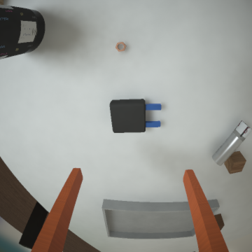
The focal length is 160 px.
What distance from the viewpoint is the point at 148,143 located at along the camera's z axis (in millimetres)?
206

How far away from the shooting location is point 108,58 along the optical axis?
155 millimetres

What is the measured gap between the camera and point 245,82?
150mm

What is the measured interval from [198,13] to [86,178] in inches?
11.14

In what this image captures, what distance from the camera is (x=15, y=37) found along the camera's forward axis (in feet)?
0.326

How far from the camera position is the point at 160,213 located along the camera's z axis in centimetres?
29.3

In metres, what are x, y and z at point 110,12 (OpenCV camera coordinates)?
(-0.017, -0.116, 0.129)

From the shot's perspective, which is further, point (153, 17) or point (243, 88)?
point (243, 88)

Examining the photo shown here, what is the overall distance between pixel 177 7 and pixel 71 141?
213 millimetres

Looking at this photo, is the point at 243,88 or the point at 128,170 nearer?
the point at 243,88

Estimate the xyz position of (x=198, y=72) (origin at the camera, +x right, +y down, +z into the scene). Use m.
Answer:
(0.080, -0.060, 0.153)

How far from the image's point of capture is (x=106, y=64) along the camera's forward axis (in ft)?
0.519

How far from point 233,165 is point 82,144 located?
0.224 meters

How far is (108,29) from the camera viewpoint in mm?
139

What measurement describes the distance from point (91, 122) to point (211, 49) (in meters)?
0.168

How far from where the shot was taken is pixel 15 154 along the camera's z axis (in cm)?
24.4
